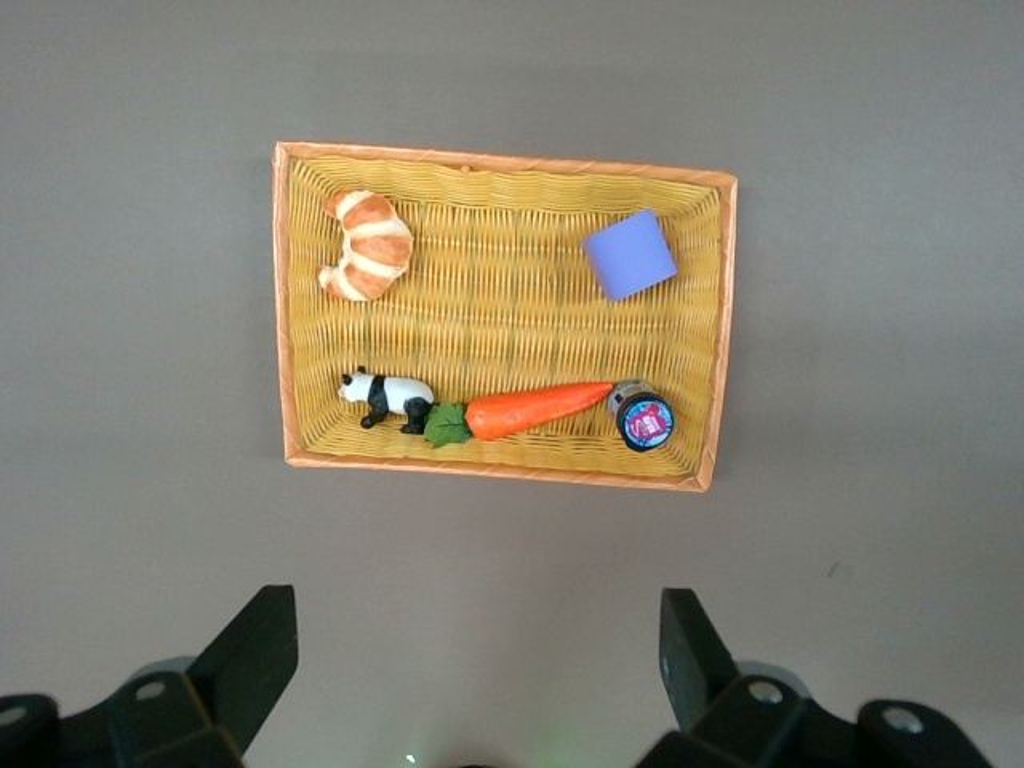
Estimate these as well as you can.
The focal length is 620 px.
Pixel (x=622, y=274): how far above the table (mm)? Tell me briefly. Measured up from the table, pixel (x=622, y=274) is at 60 millimetres.
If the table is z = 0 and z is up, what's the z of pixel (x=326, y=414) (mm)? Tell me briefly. Pixel (x=326, y=414) is 22 millimetres above the table.
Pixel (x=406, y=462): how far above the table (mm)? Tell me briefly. Measured up from the table, pixel (x=406, y=462) is at 59 millimetres.
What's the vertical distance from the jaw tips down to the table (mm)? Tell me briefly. To bring its tips level with the table, the hand must descend 462 millimetres.
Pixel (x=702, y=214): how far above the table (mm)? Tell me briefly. Pixel (x=702, y=214) is 37 millimetres above the table.
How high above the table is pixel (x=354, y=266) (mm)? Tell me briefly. Pixel (x=354, y=266) is 45 millimetres above the table.
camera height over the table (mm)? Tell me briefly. The lens's height over the table is 612 millimetres.
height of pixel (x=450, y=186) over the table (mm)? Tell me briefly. Measured up from the table, pixel (x=450, y=186) is at 30 millimetres.
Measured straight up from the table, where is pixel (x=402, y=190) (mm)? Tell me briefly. Relative to the table, the height of pixel (x=402, y=190) is 19 millimetres.
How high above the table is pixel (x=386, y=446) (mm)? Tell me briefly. Relative to the table, the height of pixel (x=386, y=446) is 41 millimetres.
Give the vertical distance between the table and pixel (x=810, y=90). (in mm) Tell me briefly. Relative to the table, the height of pixel (x=810, y=90) is 0 millimetres.
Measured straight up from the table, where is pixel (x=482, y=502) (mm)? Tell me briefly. Relative to the table, the height of pixel (x=482, y=502) is 0 millimetres.
